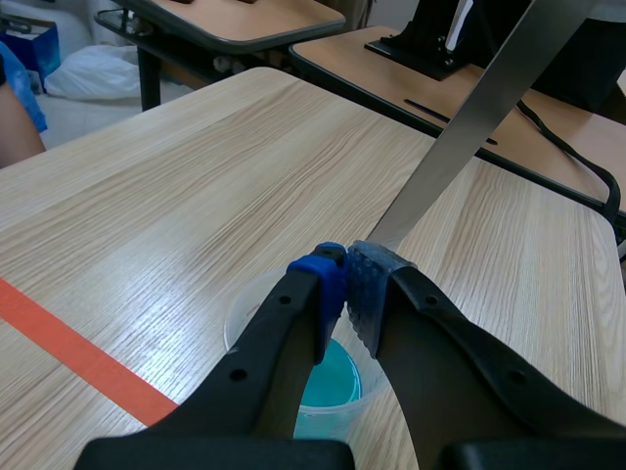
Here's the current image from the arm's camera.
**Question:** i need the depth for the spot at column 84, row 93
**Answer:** Maybe 1849 mm.

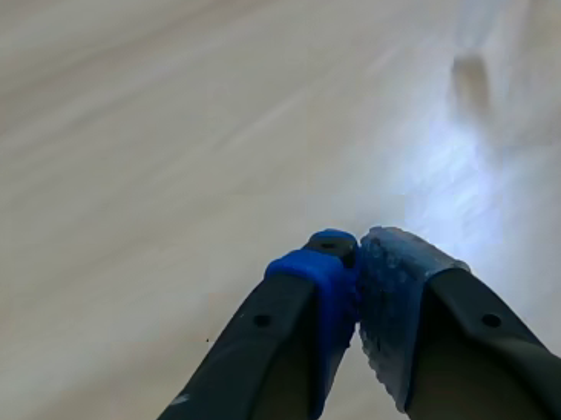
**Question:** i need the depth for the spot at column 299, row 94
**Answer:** Maybe 315 mm.

